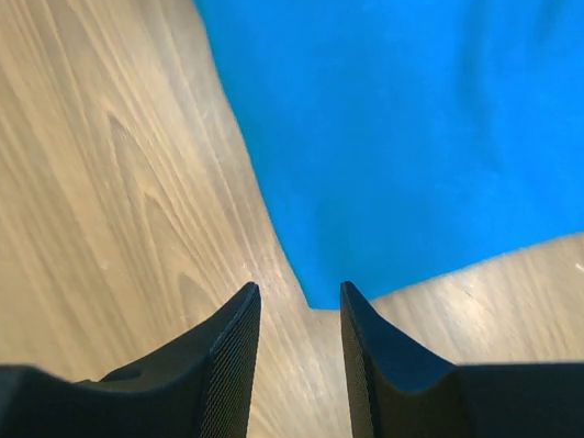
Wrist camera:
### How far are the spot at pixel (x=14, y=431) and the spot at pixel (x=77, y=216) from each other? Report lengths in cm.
22.9 centimetres

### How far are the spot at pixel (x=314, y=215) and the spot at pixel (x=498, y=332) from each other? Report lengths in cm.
11.0 centimetres

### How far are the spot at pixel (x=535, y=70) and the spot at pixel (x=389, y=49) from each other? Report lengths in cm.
6.2 centimetres

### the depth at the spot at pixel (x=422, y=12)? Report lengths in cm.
18.1 centimetres

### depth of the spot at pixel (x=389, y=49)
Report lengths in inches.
7.3 inches

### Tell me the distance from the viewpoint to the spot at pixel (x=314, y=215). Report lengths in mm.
208 millimetres

